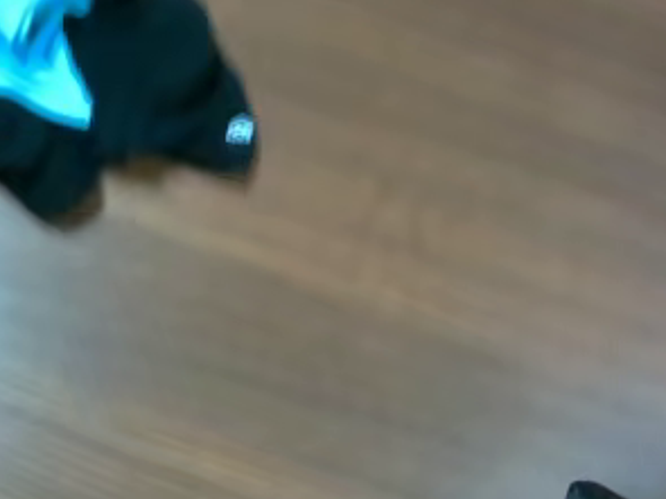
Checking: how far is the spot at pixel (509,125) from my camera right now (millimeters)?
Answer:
619 mm
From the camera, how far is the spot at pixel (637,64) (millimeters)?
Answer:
676 mm
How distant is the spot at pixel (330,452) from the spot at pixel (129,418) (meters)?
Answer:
0.135 m
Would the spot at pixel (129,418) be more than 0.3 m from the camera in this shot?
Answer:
yep
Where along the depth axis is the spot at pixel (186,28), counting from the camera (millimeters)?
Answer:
521 mm
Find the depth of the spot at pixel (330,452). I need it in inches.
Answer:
19.4 in
